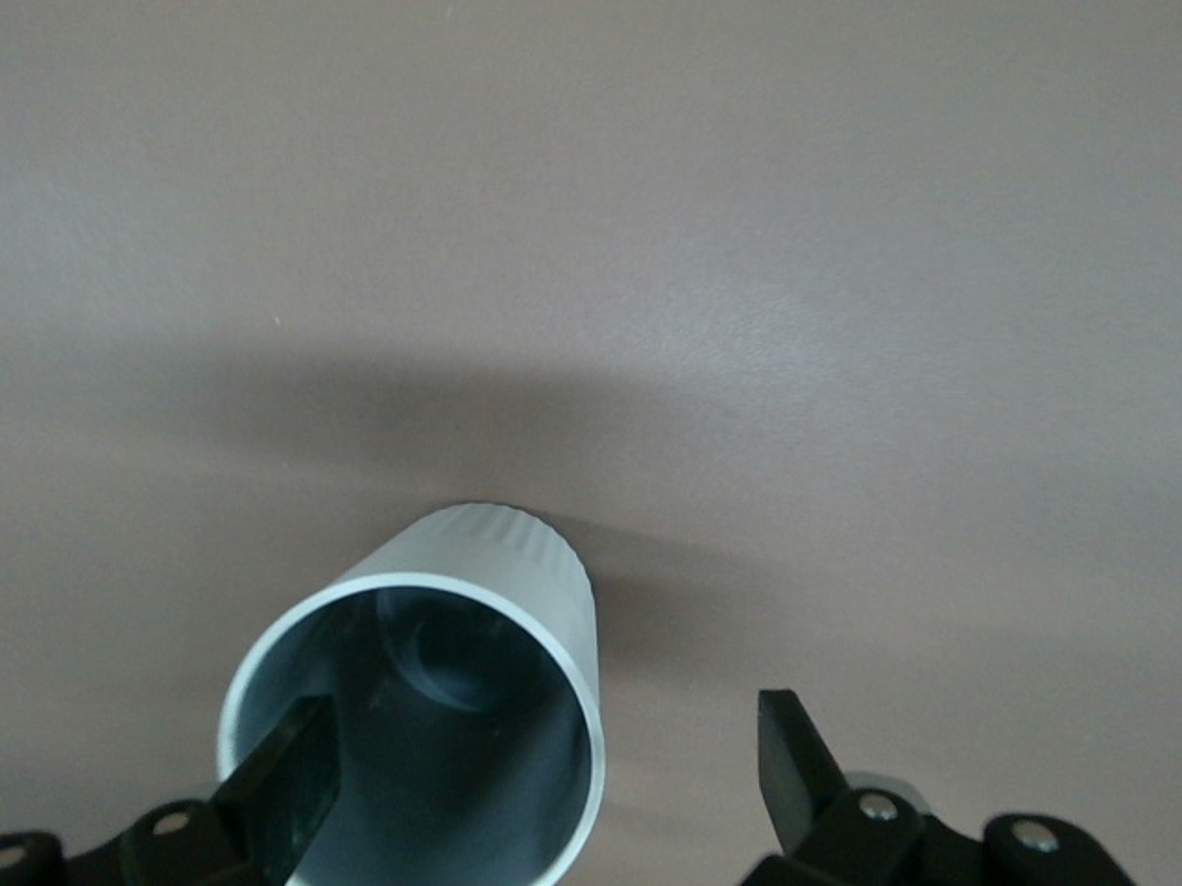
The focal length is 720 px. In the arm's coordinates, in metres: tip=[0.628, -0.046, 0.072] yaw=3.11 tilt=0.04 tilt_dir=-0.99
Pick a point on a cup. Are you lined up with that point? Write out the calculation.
Cup: pixel (434, 693)
Spot straight below the gripper: (565, 611)
Offset right in the picture ≈ -0.041 m
Offset up in the picture ≈ -0.023 m
Picture right, in the arm's axes = (cos(yaw), sin(yaw)) = (cos(3.11), sin(3.11)) = (-1.000, 0.032)
Picture up, in the arm's axes = (-sin(yaw), cos(yaw)) = (-0.032, -1.000)
Move = offset right × picture right + offset up × picture up = -0.041 × (-1.000, 0.032) + (-0.023) × (-0.032, -1.000) = (0.042, 0.022) m
Target = tip + move = (0.628, -0.046) + (0.042, 0.022) = (0.670, -0.024) m
Distance to move = √(0.042² + 0.022²) = 0.047 m
Lined up (within 0.02 m)? 0.047 ≥ 0.02, so no
